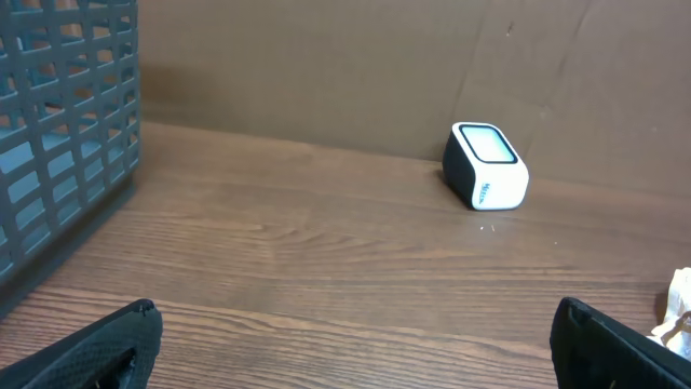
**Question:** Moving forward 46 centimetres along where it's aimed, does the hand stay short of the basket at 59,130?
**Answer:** No

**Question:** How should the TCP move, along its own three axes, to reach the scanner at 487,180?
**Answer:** 19.0 centimetres to the right, then 11.9 centimetres down, then 36.6 centimetres forward

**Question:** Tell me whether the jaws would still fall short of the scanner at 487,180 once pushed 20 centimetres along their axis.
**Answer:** Yes

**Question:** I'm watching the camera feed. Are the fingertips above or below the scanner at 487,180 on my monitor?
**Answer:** Below

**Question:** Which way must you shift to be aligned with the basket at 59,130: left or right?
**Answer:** left

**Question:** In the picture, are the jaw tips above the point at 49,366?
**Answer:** Yes

